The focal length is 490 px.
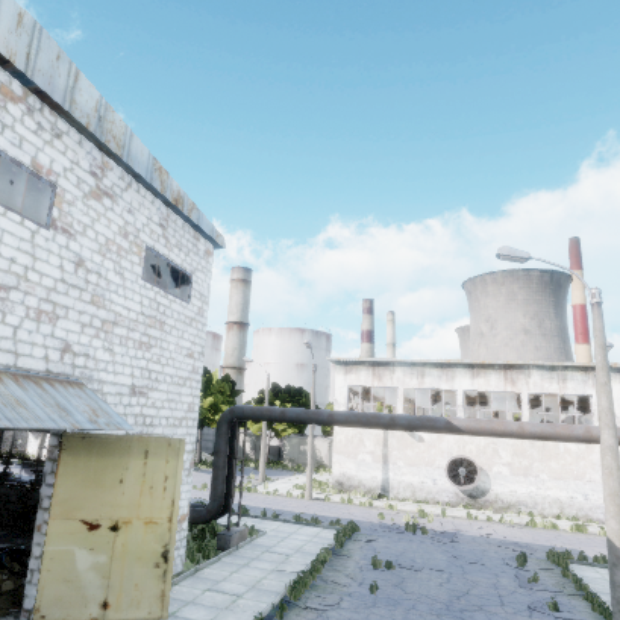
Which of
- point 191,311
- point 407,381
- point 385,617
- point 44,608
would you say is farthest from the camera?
point 407,381

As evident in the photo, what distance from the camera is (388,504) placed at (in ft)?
103

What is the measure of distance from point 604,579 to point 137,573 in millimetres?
17489

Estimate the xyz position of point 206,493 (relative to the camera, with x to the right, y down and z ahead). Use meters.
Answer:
(-6.93, 12.06, 31.37)

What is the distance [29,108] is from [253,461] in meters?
52.1

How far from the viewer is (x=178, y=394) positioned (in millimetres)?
15043

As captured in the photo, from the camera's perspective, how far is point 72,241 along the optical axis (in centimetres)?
1049

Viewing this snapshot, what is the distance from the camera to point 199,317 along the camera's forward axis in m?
16.5

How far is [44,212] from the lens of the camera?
9871mm

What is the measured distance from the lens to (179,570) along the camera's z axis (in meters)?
15.0

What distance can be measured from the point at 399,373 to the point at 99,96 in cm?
3018

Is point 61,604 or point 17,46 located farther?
point 61,604

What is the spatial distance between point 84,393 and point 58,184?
461cm

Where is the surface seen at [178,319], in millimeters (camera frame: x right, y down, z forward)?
(-4270, 290, 15100)

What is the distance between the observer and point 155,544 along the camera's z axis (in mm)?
10501

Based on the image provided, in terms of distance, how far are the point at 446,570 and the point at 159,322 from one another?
13694 mm

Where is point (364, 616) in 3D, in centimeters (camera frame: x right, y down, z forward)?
(135, 805, 1298)

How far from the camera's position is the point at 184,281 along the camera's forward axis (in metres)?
16.8

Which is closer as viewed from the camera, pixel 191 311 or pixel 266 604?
pixel 266 604

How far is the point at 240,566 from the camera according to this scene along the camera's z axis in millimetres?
16222

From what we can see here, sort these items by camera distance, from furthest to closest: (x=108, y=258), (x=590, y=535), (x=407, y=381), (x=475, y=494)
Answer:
1. (x=407, y=381)
2. (x=475, y=494)
3. (x=590, y=535)
4. (x=108, y=258)

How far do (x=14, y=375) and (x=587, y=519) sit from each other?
34939 millimetres

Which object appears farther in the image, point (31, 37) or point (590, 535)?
point (590, 535)
